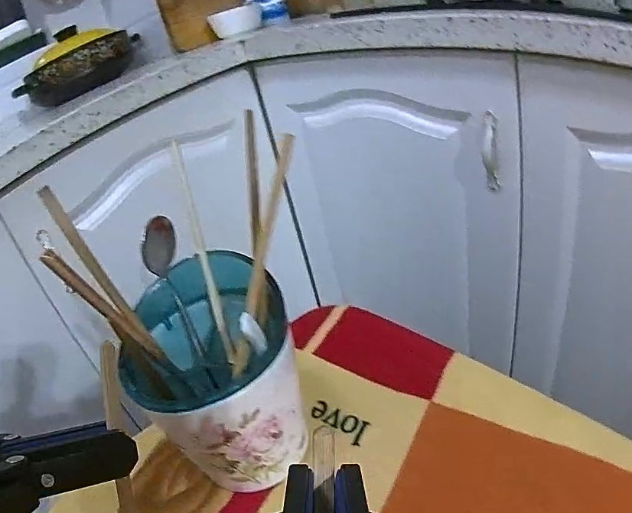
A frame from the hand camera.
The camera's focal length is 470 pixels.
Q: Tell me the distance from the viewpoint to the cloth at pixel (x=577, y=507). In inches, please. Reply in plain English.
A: The camera depth at the cloth at pixel (x=577, y=507) is 9.7 in.
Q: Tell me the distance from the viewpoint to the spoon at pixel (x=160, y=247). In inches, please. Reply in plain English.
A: The camera depth at the spoon at pixel (x=160, y=247) is 12.8 in.
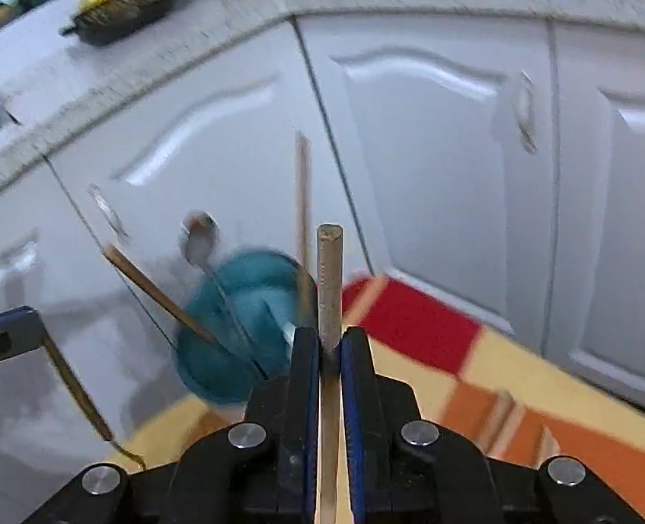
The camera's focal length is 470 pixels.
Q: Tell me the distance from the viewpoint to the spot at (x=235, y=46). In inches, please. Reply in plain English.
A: The camera depth at the spot at (x=235, y=46) is 26.6 in.
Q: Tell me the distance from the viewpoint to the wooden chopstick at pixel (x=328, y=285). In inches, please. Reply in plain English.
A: The camera depth at the wooden chopstick at pixel (x=328, y=285) is 4.6 in.
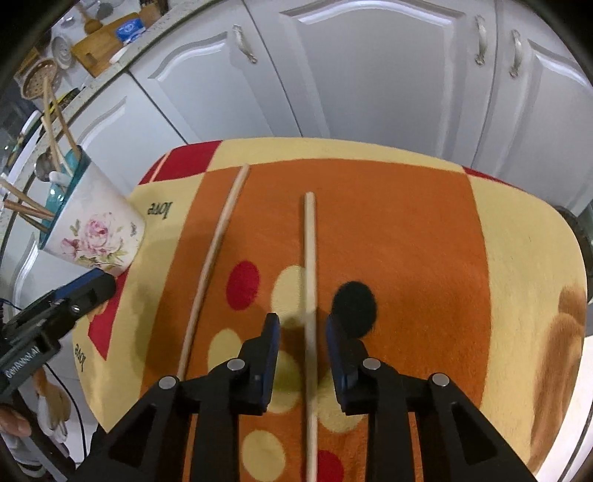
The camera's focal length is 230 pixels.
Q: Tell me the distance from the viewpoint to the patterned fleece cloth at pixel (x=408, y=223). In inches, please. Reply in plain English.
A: The camera depth at the patterned fleece cloth at pixel (x=408, y=223) is 5.5 in.
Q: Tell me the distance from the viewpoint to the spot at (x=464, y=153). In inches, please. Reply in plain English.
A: The camera depth at the spot at (x=464, y=153) is 14.9 in.
